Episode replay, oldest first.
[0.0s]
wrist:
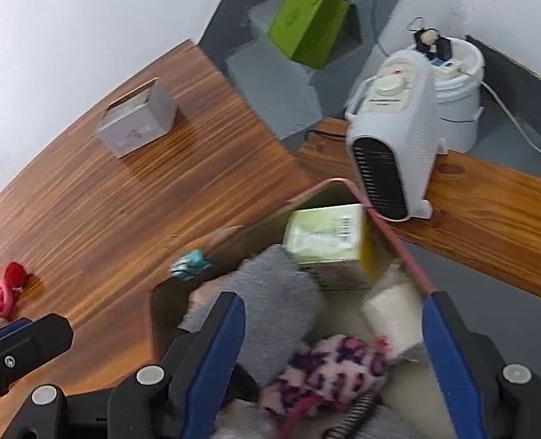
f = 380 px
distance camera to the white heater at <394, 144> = 49.2cm
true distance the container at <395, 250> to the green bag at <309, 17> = 105.8cm
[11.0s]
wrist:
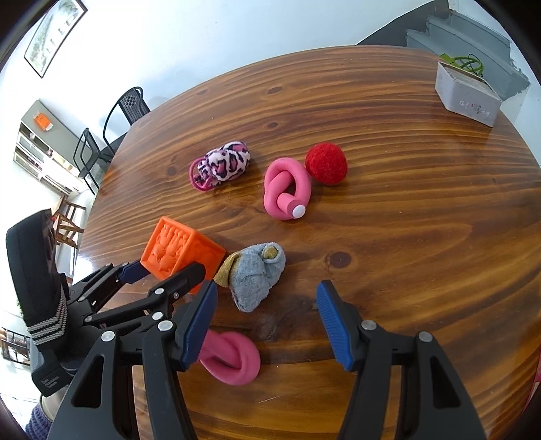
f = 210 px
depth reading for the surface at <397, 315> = 13.0cm
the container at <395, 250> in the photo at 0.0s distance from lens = 21.7cm
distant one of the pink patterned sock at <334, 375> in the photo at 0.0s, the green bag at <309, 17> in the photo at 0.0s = The green bag
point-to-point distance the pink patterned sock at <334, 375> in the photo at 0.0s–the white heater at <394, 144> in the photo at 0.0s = 37.2cm
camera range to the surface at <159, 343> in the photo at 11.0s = 6.4cm
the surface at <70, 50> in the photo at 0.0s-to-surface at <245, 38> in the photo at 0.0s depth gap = 26.1cm
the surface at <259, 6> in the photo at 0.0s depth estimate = 180.0cm
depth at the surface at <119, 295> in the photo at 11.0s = 23.6cm
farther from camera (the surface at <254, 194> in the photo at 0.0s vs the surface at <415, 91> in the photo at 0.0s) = The surface at <415, 91> in the photo at 0.0s
